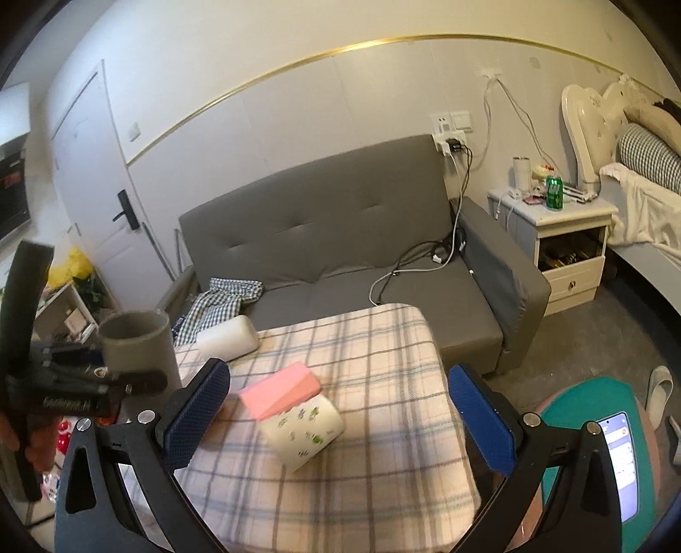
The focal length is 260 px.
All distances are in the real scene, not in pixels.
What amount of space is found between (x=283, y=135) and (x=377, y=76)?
1.458 ft

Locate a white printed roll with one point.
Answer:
[304, 429]

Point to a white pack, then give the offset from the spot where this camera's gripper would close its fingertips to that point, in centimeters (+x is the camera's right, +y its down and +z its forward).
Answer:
(227, 338), offset (-19.9, 5.5, 29.0)

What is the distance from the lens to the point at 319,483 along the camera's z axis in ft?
0.74

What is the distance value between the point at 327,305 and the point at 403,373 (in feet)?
1.87

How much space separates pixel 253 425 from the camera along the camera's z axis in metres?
0.32

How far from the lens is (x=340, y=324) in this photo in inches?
18.02

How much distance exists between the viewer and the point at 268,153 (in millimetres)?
951

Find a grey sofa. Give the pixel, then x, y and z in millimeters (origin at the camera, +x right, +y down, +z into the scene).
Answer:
(340, 238), at (-2, -177, 977)

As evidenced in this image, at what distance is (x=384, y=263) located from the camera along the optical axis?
0.99 meters

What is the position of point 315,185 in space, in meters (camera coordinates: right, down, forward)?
(-0.095, -0.367, 0.911)

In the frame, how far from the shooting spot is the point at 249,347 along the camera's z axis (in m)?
0.44

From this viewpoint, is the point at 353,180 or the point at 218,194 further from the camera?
the point at 218,194

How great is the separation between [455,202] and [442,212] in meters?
0.07

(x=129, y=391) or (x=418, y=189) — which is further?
(x=418, y=189)

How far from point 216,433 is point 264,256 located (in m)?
0.82

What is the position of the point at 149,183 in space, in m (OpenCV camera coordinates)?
(-0.999, -0.536, 1.021)

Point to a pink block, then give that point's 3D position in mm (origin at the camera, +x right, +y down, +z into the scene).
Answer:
[279,392], at (-75, 130, 295)

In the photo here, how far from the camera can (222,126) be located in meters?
0.89

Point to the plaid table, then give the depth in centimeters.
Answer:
(383,426), 27.3 centimeters

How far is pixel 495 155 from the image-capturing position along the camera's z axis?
0.87 metres

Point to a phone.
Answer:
[619, 463]

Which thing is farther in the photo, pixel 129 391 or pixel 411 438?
pixel 411 438
